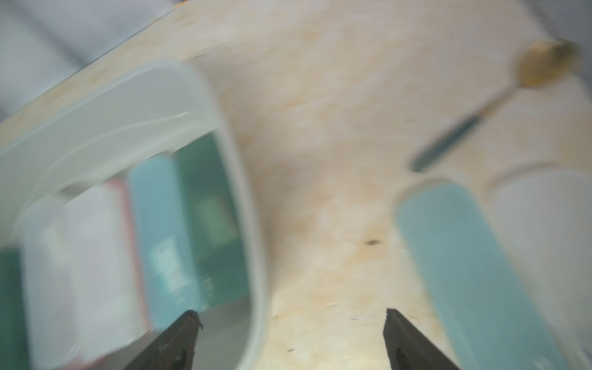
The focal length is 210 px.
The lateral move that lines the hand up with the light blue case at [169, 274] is 15.3 centimetres to the left.
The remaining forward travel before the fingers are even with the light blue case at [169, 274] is 12.3 centimetres.
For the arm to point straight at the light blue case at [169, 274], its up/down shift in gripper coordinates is 10.9 centimetres down.
